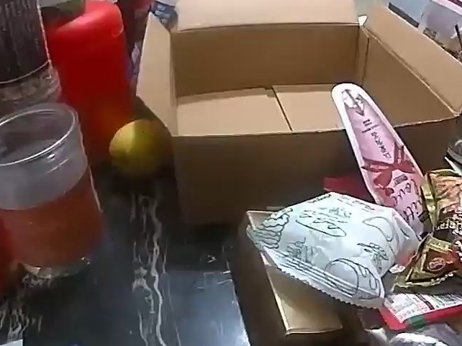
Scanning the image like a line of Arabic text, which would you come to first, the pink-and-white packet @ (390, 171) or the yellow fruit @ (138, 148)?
The pink-and-white packet

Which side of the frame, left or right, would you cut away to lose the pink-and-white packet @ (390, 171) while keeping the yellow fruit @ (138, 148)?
Right

